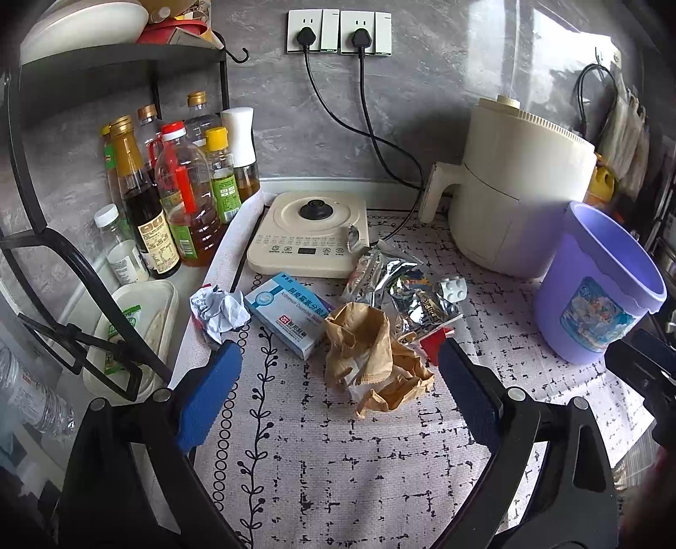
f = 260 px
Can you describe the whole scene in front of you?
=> You are looking at a kitchen counter covered with a patterned cloth, with crumpled wrappers, brown paper and a small box in the middle. Bottles of sauces and oil stand on the left, while kitchen appliances and a bucket sit toward the back and right. Two black plugs are in the sockets on the grey wall.
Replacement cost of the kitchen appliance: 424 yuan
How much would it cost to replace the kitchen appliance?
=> Replacing the kitchen appliance would cost 424 yuan.
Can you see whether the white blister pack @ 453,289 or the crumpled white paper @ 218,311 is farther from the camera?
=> white blister pack
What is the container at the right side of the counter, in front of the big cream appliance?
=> A purple plastic bucket
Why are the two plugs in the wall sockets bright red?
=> They aren't red; both plugs in the wall sockets are black.
